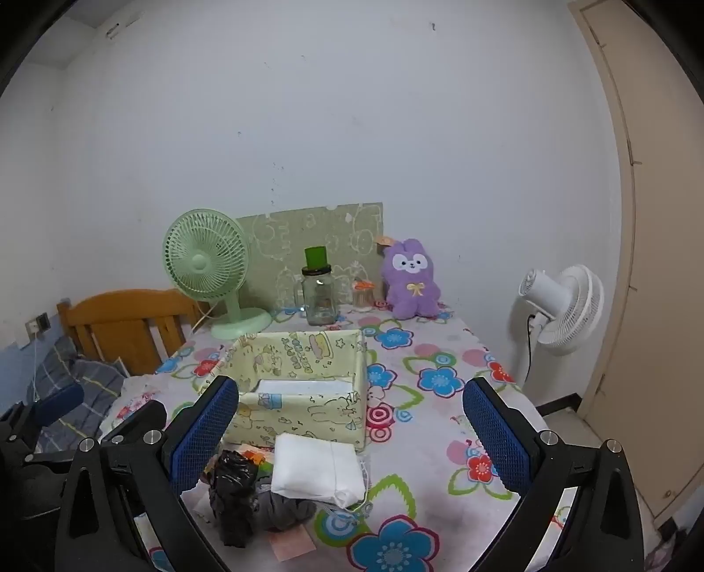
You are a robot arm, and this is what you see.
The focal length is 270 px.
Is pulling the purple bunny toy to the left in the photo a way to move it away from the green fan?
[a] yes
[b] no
[b]
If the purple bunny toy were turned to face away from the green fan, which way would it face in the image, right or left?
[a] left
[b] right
[b]
